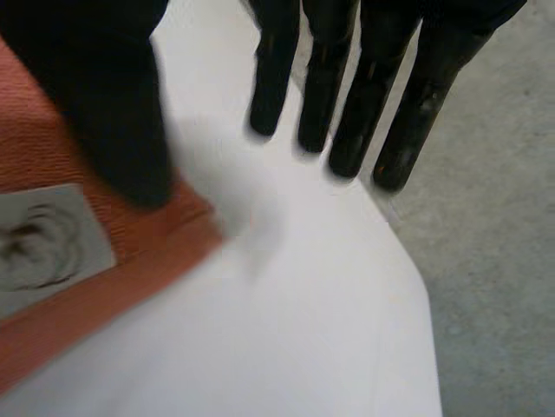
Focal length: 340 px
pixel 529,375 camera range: 571 mm
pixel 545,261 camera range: 502 mm
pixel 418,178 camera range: 524 mm
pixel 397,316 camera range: 370 mm
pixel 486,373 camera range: 596 mm
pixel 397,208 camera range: 549 mm
